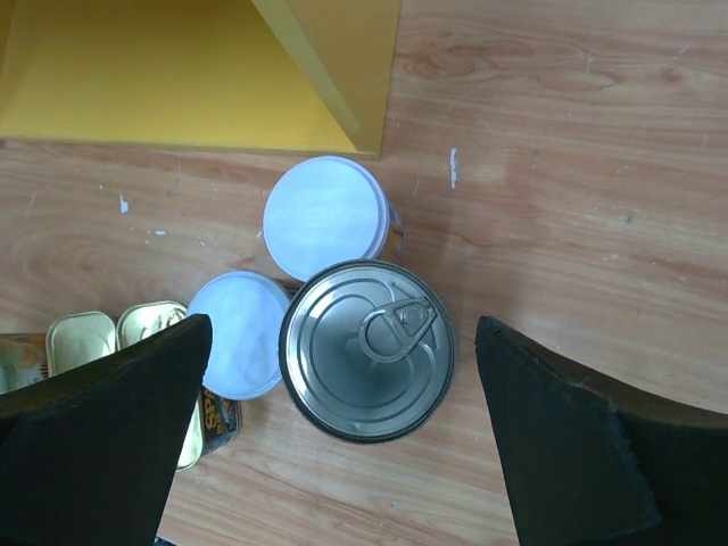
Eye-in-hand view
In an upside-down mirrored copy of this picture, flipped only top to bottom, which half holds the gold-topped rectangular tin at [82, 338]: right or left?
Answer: left
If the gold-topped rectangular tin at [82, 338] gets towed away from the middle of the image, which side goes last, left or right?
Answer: right
